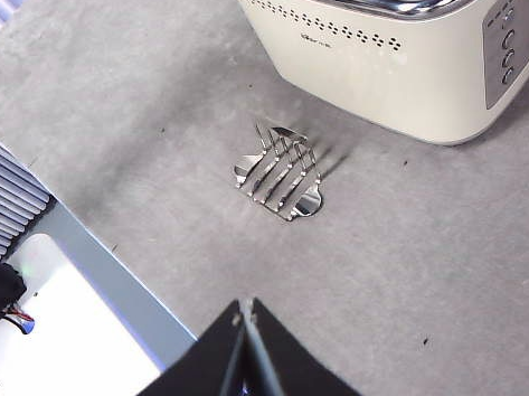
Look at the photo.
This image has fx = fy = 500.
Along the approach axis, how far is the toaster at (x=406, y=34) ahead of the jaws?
~25.0 centimetres
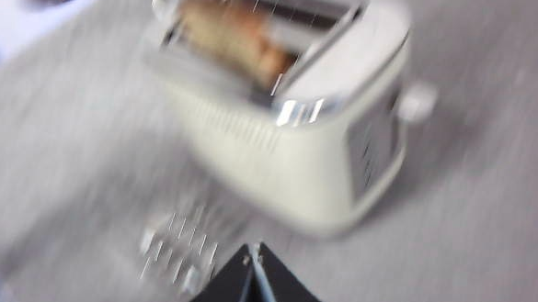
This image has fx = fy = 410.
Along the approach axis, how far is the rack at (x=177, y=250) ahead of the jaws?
~30.3 centimetres
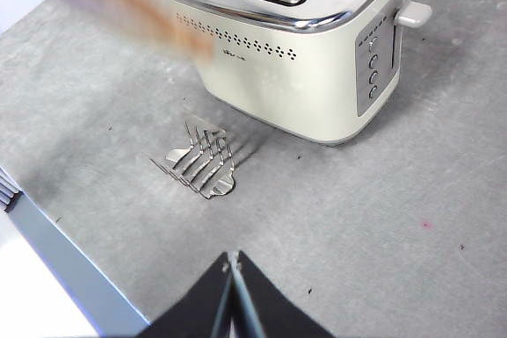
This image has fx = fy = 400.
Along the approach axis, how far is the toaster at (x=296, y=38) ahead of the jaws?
~26.4 centimetres
